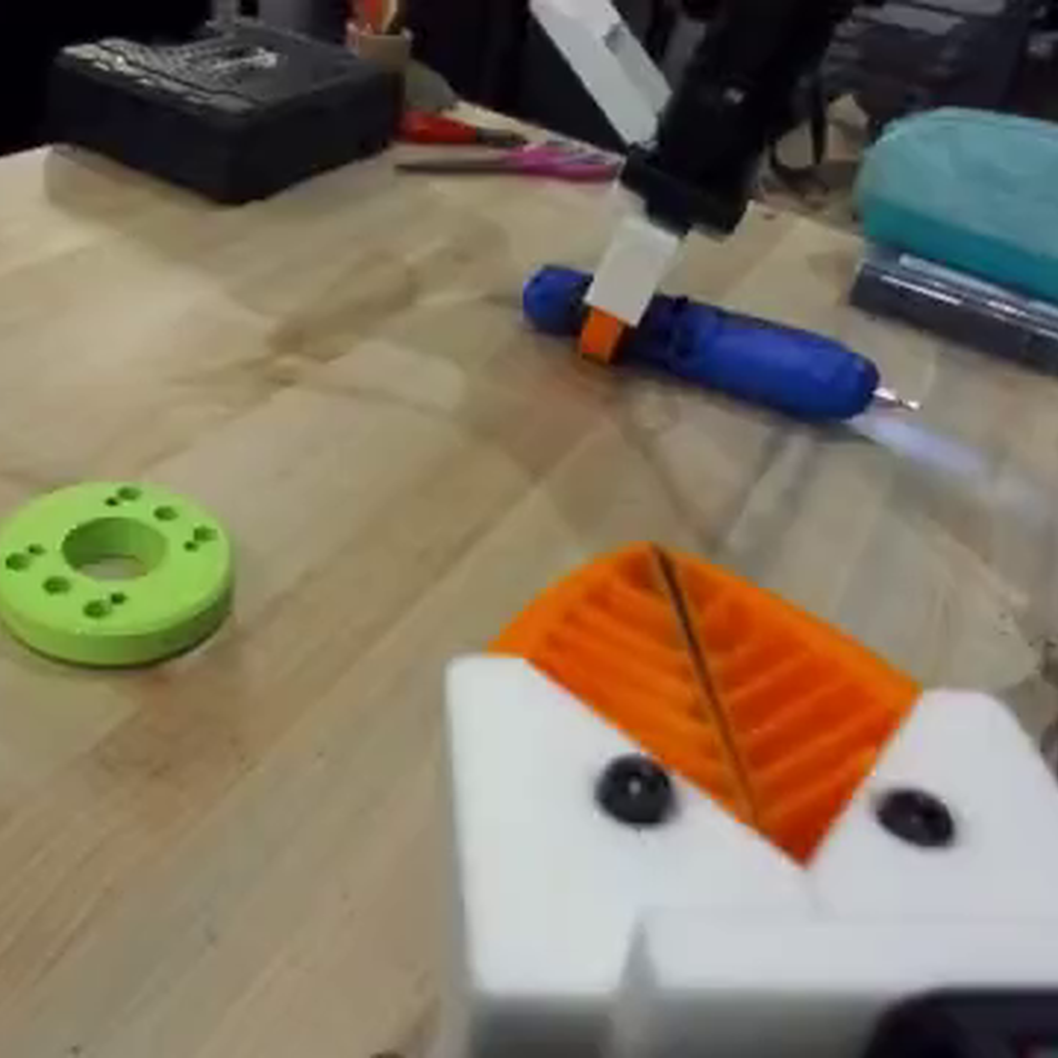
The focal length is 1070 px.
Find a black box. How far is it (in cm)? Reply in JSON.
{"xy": [224, 107], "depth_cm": 69.8}
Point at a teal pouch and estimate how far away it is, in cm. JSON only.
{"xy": [1041, 192], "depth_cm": 72.2}
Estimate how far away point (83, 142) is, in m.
0.76
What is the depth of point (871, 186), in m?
0.78
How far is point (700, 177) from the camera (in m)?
0.55
